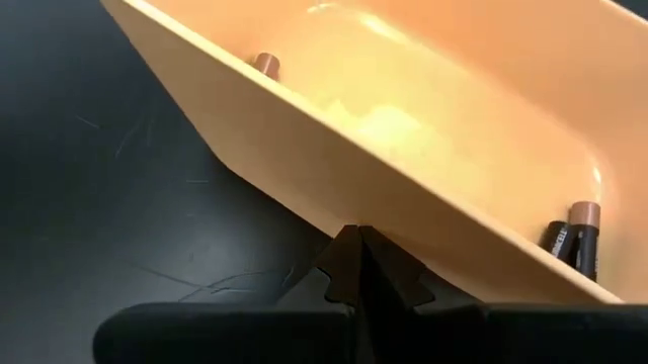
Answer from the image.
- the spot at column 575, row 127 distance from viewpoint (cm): 20.9
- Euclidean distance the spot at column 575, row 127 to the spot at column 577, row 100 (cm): 1.9
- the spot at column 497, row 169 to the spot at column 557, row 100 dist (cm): 6.2
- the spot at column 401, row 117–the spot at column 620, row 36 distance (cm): 11.9
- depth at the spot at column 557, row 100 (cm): 20.6
